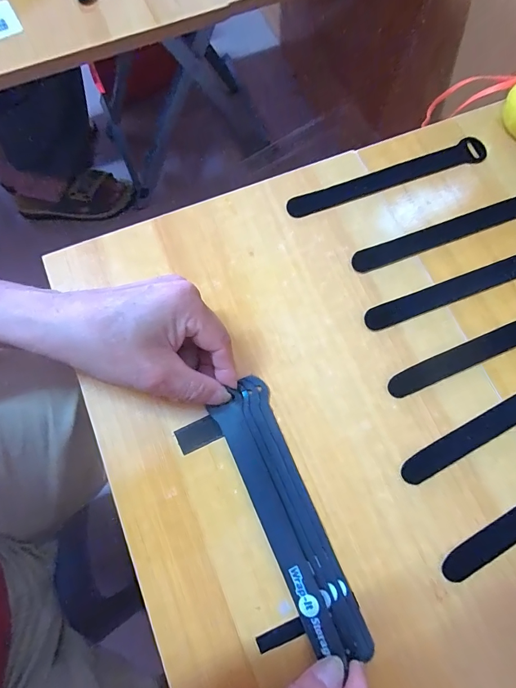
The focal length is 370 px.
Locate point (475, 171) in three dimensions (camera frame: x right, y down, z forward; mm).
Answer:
(203, -161, 349)

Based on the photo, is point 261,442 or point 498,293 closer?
point 261,442

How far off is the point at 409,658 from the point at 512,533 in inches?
4.36

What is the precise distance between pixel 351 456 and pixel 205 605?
0.470ft

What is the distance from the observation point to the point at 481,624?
0.250 metres

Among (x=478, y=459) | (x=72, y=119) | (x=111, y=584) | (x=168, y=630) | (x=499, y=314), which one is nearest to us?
(x=168, y=630)

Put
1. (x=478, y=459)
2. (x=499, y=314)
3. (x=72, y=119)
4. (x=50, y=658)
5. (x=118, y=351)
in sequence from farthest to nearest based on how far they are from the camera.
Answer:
(x=72, y=119), (x=50, y=658), (x=499, y=314), (x=478, y=459), (x=118, y=351)

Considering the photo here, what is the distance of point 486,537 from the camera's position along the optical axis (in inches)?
10.45

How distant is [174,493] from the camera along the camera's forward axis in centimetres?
27.0

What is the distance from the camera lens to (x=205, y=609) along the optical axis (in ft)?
0.829

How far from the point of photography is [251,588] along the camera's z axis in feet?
0.842

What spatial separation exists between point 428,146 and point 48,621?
58.7 centimetres

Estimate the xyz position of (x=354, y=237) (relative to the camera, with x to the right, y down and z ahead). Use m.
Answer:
(0.085, -0.093, 0.329)

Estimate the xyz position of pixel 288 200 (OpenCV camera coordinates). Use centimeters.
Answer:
(2.7, -12.7, 33.1)

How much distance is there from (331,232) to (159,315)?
7.09 inches

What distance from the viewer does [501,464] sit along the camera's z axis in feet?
0.909

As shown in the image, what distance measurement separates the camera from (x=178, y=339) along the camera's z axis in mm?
240

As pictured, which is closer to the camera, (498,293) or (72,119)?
(498,293)

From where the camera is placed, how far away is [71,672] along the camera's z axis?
0.350 metres

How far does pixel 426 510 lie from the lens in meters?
0.270

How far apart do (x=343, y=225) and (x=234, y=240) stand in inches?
3.88

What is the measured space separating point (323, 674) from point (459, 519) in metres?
0.135

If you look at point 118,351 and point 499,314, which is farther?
point 499,314
